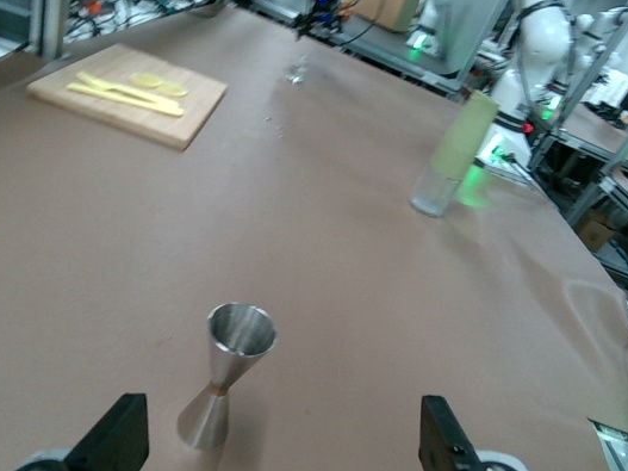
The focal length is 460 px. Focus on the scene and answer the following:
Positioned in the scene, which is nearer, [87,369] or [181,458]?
[181,458]

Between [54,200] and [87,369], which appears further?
[54,200]

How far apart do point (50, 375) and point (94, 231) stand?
186mm

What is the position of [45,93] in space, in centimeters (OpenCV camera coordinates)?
(-39.9, -21.1, 67.9)

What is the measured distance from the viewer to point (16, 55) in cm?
74.8

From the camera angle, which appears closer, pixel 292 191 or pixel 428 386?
pixel 428 386

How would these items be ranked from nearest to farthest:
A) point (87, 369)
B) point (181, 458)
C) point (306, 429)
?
1. point (181, 458)
2. point (87, 369)
3. point (306, 429)

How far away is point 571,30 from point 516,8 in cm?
13.7

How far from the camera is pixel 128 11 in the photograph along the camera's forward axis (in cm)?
123.5

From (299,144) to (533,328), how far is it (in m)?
0.531

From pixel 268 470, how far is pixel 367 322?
0.230 meters

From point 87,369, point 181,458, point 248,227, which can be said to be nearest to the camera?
point 181,458

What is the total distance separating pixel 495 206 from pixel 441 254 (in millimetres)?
374

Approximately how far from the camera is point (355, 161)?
95.9 centimetres

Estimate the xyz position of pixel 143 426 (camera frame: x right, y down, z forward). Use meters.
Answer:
(-0.055, 0.062, 0.150)

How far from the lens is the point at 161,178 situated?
2.086 feet

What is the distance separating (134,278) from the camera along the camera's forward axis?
47.1 cm

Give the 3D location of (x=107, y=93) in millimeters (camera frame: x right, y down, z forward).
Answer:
(-332, -229, 737)

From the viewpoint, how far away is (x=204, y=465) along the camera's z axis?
1.137ft

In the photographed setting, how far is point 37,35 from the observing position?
2.495 ft

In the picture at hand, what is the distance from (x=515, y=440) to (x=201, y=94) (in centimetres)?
76.9

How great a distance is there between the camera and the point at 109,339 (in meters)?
0.404

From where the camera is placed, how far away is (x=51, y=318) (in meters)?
0.398
